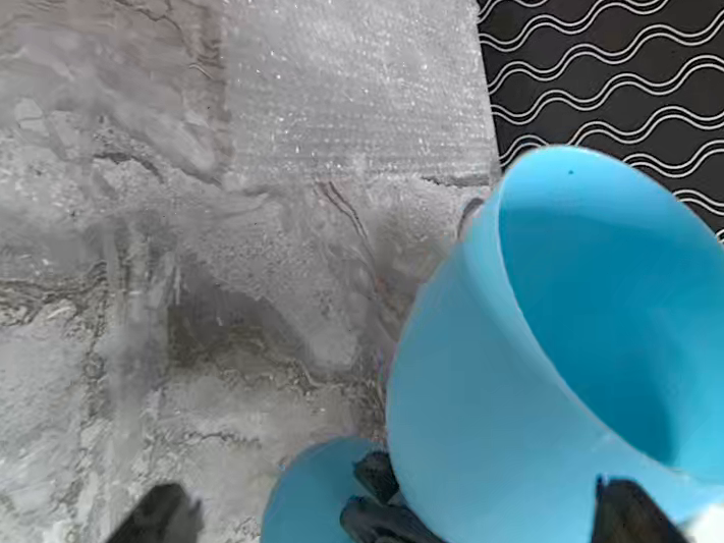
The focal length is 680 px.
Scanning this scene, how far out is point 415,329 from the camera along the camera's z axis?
0.173m

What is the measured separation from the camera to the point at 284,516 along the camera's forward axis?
0.261m

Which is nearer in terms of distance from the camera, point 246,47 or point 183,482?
point 183,482

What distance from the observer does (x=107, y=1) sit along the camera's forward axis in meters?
0.318

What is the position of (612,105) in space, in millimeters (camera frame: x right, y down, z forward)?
(275, -172, 717)

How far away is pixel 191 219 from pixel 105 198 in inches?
2.05

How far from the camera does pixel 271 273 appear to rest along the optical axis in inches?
16.00

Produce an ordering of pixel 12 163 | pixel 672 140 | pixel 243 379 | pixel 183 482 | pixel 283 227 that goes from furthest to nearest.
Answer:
pixel 672 140, pixel 283 227, pixel 243 379, pixel 183 482, pixel 12 163

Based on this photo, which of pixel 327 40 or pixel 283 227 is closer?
pixel 283 227

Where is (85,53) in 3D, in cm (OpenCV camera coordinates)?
(-12.5, -9.4, 30.7)

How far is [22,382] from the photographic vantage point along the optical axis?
11.16 inches

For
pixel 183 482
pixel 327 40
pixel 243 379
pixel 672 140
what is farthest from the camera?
pixel 672 140

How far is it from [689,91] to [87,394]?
24.59 inches

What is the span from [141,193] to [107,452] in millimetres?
107

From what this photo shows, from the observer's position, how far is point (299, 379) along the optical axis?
16.67 inches

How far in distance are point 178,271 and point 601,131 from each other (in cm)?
53.9

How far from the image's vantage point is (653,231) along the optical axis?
0.614 ft

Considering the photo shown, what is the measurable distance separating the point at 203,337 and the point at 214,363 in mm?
14

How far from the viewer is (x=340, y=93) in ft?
1.565

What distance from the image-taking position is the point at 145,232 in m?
0.333

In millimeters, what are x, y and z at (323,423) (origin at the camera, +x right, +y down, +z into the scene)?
(-22, 82, 440)

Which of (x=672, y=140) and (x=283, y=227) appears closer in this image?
(x=283, y=227)

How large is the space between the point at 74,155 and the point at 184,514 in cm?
24.1
